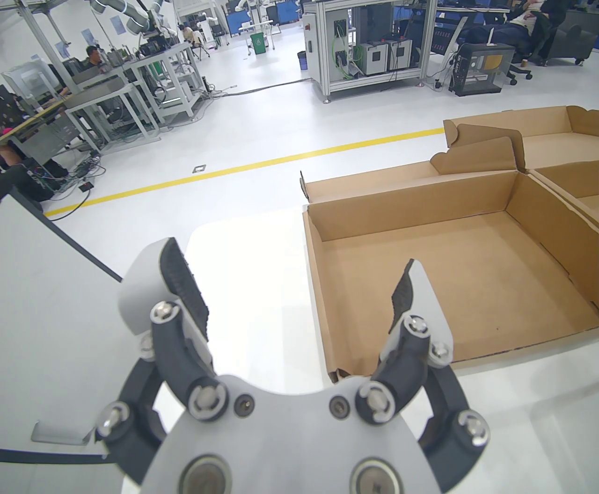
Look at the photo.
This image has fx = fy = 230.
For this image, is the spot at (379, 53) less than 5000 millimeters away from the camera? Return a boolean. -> True
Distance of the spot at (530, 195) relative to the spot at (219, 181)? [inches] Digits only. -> 80.7
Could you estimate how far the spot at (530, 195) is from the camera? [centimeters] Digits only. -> 28.8
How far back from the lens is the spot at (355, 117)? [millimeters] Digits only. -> 2329
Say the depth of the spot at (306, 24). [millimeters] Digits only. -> 2371
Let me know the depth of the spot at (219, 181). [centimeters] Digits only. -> 200.0
